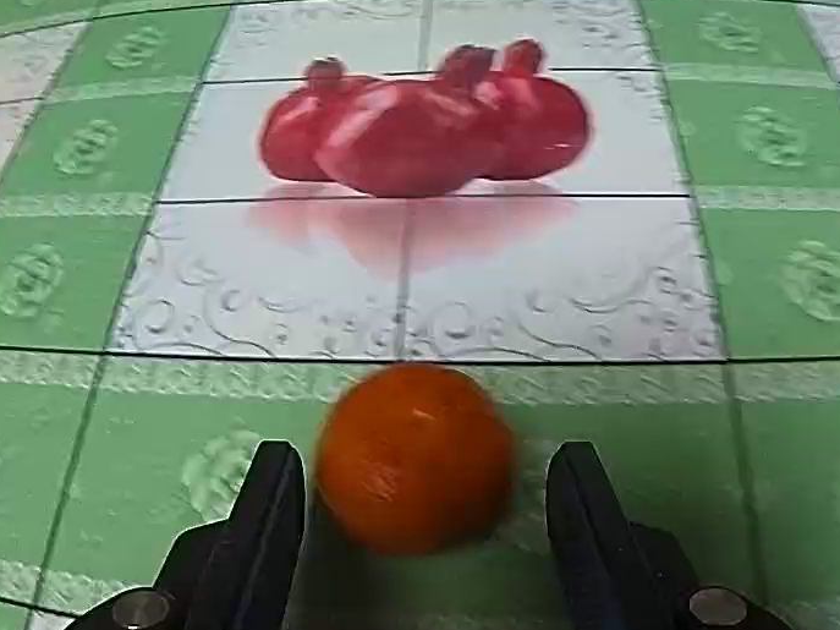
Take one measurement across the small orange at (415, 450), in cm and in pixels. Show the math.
Actual size ≈ 3.2 cm
Opposite edges: (415, 363), (415, 555)
Size in pixels = 555 - 363 = 192 px
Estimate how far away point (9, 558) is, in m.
0.13
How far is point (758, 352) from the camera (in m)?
0.15
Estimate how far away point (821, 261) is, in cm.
16.0
